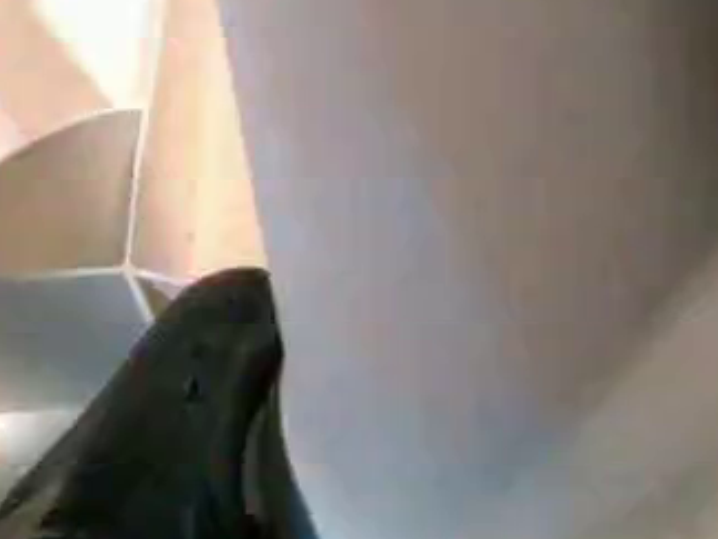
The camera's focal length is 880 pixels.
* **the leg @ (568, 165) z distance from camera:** 4.6 centimetres.
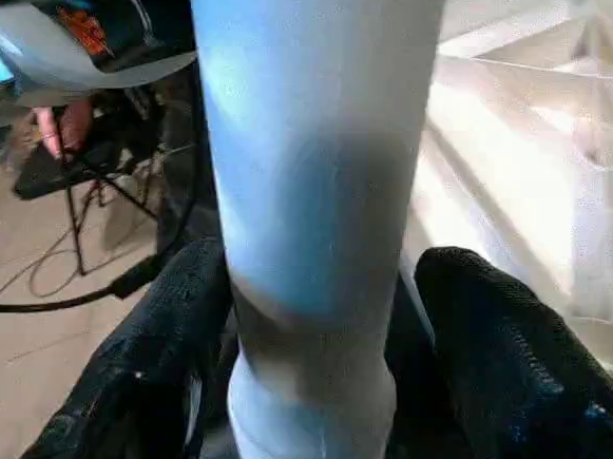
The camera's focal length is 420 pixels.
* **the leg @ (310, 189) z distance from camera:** 5.9 centimetres.
